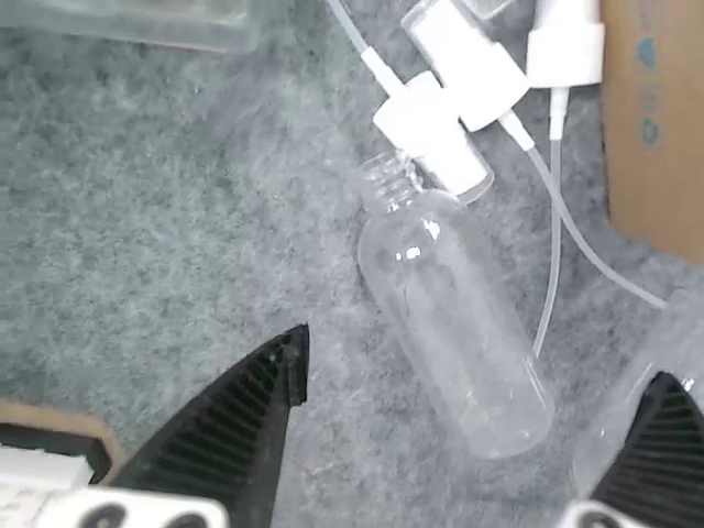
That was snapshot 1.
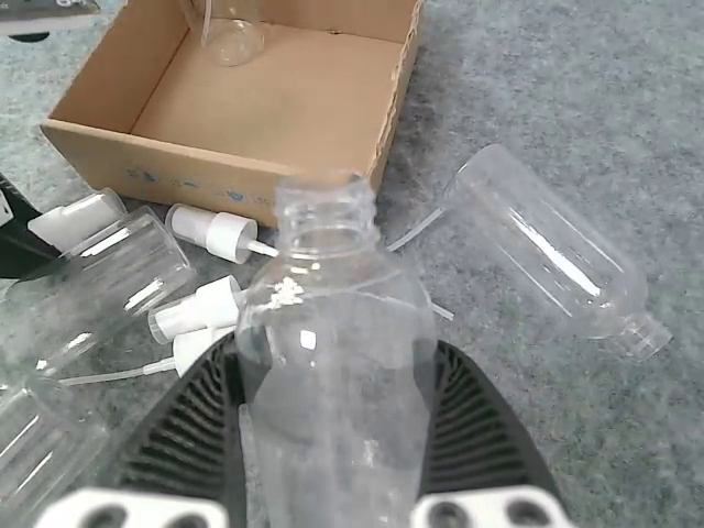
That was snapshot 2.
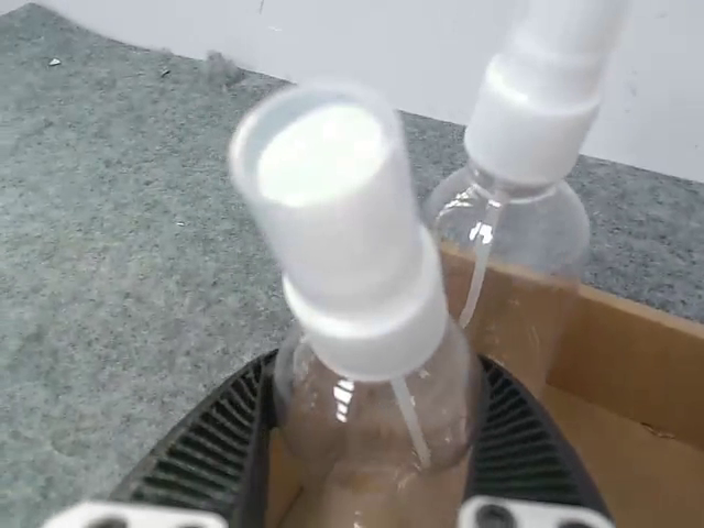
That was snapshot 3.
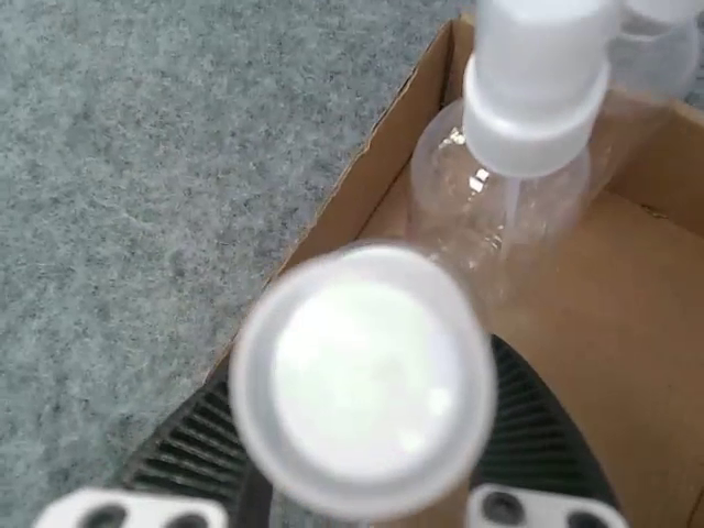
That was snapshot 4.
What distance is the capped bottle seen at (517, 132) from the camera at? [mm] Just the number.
87

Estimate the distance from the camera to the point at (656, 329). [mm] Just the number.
189

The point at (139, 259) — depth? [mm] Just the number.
211

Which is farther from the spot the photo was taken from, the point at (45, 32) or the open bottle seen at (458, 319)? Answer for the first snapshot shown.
open bottle seen at (458, 319)

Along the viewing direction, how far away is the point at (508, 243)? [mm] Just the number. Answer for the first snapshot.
196

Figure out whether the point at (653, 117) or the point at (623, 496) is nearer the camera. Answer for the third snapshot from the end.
point at (623, 496)

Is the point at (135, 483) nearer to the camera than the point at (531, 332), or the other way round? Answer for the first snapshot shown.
point at (135, 483)

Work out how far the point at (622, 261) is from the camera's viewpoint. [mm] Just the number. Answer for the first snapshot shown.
205

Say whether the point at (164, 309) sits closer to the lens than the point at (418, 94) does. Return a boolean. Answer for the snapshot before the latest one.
True

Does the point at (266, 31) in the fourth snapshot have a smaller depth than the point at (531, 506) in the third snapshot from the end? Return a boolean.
False

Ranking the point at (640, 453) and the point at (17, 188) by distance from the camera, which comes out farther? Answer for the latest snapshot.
point at (17, 188)

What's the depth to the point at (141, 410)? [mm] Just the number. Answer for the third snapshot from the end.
225

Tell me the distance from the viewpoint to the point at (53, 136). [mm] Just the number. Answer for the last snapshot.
236

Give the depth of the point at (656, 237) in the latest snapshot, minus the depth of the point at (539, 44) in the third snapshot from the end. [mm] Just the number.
-137

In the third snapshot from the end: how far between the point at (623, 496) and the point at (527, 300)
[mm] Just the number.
92

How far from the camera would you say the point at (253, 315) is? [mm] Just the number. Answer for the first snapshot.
191

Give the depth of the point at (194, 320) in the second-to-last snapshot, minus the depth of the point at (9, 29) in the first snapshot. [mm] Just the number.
76

